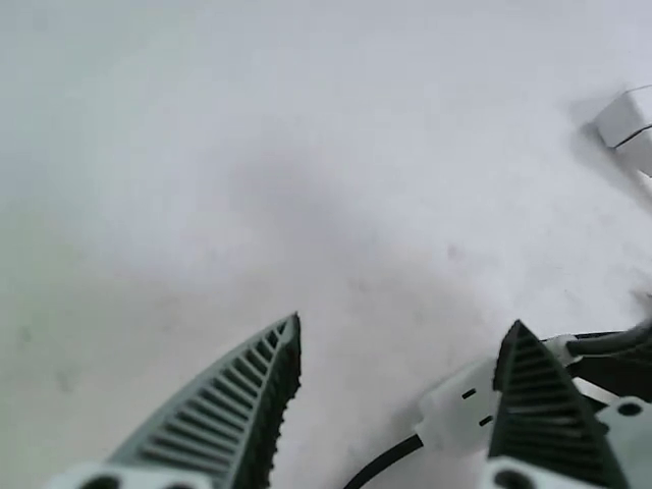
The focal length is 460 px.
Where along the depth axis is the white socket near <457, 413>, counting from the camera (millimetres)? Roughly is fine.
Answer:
197 millimeters
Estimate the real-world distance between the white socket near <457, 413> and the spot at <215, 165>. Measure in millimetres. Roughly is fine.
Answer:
167 millimeters
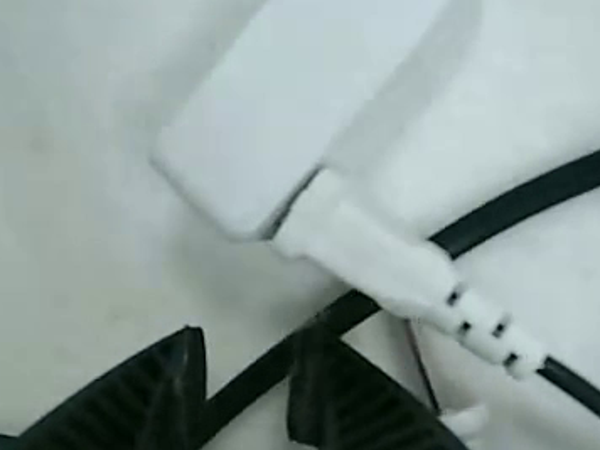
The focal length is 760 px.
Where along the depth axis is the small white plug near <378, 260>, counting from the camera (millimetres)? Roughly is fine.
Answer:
107 millimeters
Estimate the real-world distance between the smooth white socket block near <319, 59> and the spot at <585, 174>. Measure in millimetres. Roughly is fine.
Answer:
43 millimeters
